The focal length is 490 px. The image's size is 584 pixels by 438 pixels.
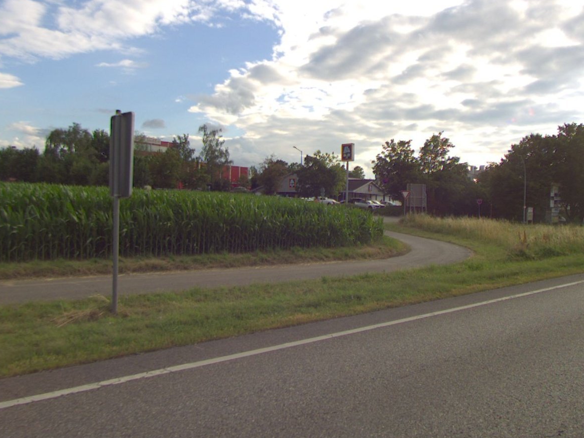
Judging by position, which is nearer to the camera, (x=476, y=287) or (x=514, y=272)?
(x=476, y=287)

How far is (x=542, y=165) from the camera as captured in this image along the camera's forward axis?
200ft

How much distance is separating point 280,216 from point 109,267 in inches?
271

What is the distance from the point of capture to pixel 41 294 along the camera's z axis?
976 cm

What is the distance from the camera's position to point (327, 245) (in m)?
21.2

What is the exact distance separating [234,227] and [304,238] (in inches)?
133

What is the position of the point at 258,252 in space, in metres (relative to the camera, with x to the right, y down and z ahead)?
(-1.11, 1.06, 16.59)

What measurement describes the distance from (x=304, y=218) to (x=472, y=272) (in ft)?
24.6

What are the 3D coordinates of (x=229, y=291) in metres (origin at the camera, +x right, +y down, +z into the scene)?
(-1.36, 1.51, 10.67)

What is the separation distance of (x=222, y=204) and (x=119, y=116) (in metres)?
9.66

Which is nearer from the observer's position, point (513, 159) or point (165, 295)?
point (165, 295)

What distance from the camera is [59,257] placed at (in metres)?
13.5

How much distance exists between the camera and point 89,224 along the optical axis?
1348cm

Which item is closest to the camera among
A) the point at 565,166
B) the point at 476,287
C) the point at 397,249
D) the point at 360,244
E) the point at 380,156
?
the point at 476,287

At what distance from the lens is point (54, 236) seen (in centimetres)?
1313

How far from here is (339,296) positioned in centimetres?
909

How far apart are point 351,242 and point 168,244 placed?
8.20 meters

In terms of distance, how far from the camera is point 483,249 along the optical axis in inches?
928

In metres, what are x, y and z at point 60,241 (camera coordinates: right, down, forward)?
(-6.13, 0.58, 13.12)

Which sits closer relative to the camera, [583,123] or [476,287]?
[476,287]

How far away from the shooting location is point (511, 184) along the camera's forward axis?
62.4m

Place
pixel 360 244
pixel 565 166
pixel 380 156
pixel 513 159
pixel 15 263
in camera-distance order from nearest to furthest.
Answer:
pixel 15 263
pixel 360 244
pixel 565 166
pixel 513 159
pixel 380 156

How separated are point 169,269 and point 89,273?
83.5 inches
